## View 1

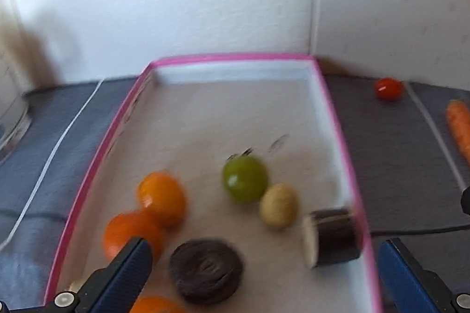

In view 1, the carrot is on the right.
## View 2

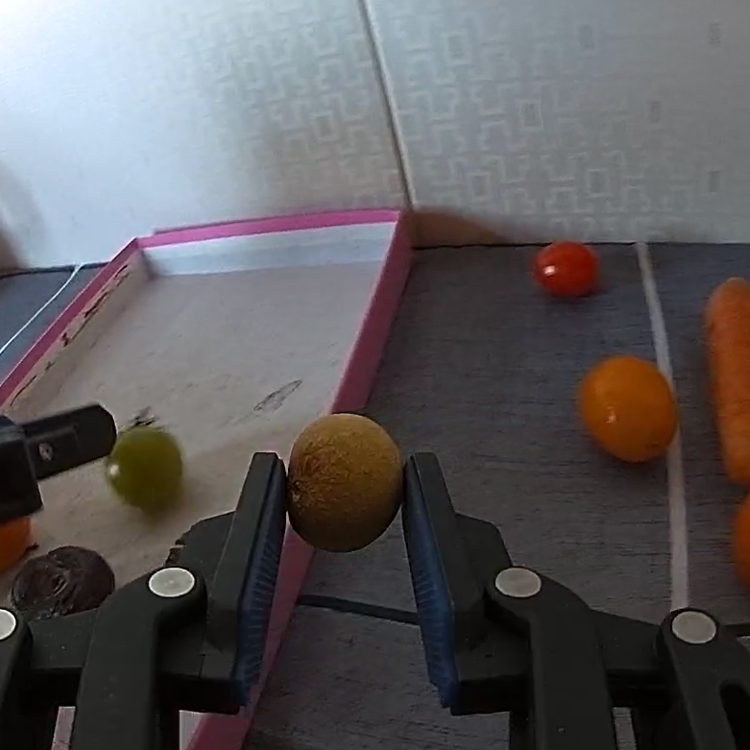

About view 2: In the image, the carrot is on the right.
